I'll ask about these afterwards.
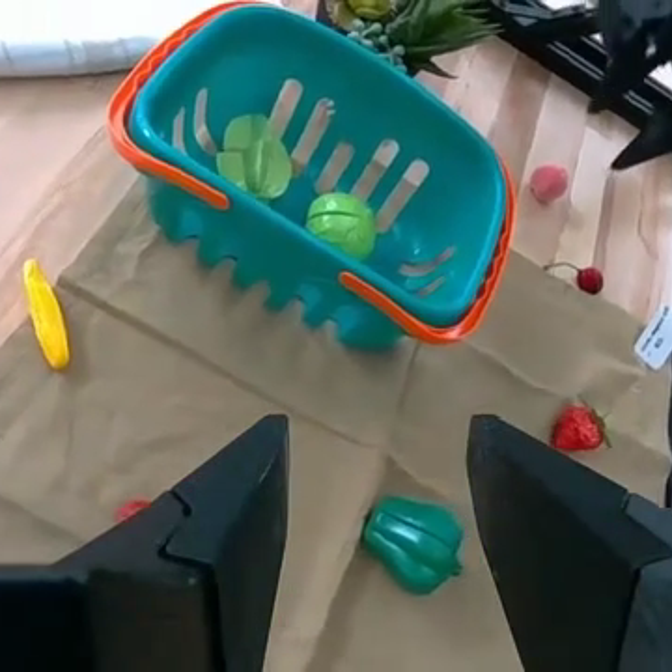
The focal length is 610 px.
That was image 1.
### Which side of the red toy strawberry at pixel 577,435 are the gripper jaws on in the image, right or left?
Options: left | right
left

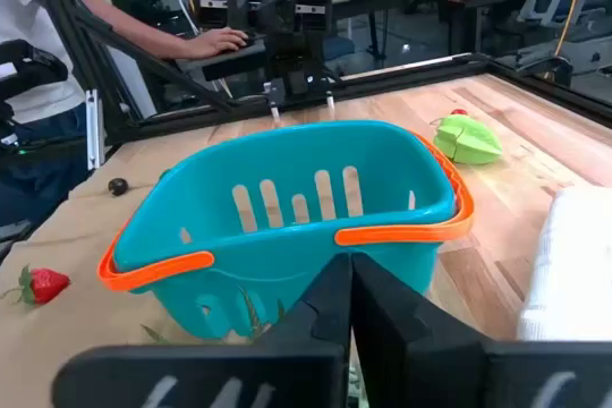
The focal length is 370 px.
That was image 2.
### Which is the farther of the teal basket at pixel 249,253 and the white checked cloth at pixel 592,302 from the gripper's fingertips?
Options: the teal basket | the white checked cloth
the white checked cloth

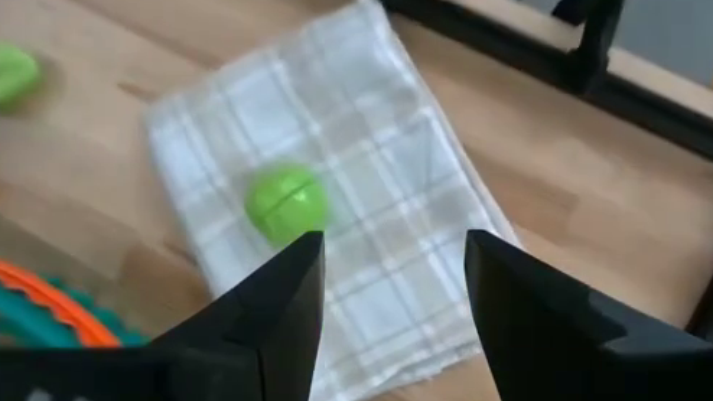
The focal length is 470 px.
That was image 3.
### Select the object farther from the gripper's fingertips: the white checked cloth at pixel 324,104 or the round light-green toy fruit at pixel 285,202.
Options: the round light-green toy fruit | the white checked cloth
the white checked cloth

